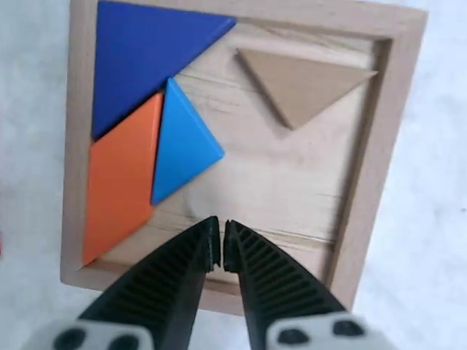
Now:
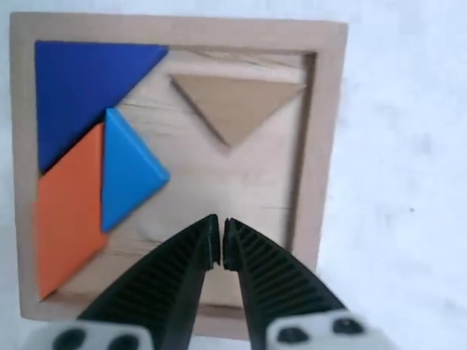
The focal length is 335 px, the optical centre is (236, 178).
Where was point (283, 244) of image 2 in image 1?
[332, 232]
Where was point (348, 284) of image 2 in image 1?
[392, 279]
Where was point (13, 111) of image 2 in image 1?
[69, 72]
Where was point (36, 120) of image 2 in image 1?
[92, 83]
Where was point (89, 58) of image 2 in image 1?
[155, 23]
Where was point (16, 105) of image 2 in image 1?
[73, 66]
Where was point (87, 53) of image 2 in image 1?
[153, 18]
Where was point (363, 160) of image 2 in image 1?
[425, 155]
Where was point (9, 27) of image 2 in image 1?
out of view
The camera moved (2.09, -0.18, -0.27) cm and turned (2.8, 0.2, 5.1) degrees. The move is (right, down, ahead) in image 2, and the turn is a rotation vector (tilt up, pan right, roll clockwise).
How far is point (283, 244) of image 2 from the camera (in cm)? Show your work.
Match in image 1: (332, 232)
Lens distortion: small
With the camera's turn undone = (332, 232) rotated by (-2.8, -0.2, -5.1) degrees = (337, 240)
Shift in x = 337 − 283 = 54 px
Pixels from centre = 337 − 236 = 101 px
Depth = (focal length × move right − pixels from centre × move ahead) / shift = (335 × 2.09 − 101 × (-0.27)) / 54 = (700.15 − (-27.27)) / 54 = 727.42 / 54 = 13.5 cm
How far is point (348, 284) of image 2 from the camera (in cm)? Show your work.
Match in image 1: (392, 279)
Lens distortion: small
With the camera's turn undone = (392, 279) rotated by (-2.8, -0.2, -5.1) degrees = (402, 282)
Shift in x = 402 − 348 = 54 px
Pixels from centre = 402 − 236 = 166 px
Depth = (focal length × move right − pixels from centre × move ahead) / shift = (335 × 2.09 − 166 × (-0.27)) / 54 = (700.15 − (-44.82)) / 54 = 744.97 / 54 = 13.8 cm
